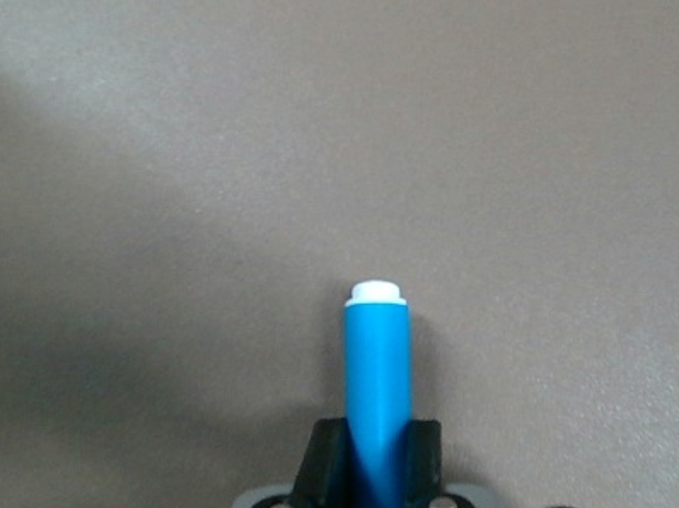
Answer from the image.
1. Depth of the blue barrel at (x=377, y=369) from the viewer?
154 millimeters.
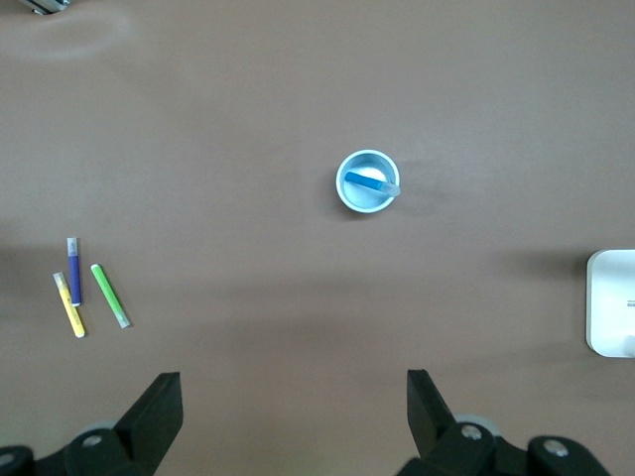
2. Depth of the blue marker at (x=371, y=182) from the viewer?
579 millimeters.
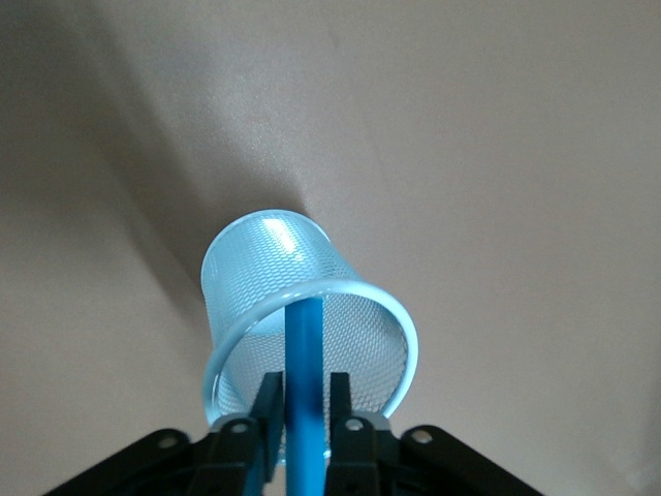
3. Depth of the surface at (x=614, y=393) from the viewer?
434 millimeters.
